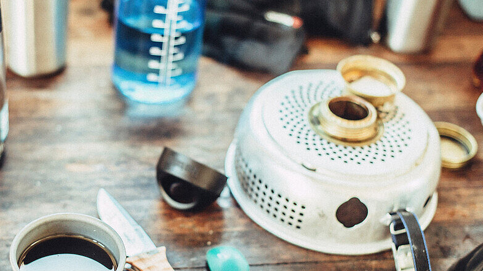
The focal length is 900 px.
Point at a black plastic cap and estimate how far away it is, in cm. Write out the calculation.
Pixel: (187, 182)
Edge pixels: (157, 166), (218, 196)
Span in the image = √((218 − 157)² + (196 − 166)²) = 68 px
True span ≈ 6.9 cm
Distance = focal length × true span / span in the image = 900 × 6.9 / 68 = 91.3 cm
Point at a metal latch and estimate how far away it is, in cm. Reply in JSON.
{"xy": [402, 249], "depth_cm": 88.9}
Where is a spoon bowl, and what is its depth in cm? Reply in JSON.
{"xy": [228, 266], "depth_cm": 87.3}
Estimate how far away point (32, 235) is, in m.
0.79
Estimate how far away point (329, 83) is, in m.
1.00
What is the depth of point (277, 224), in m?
0.93
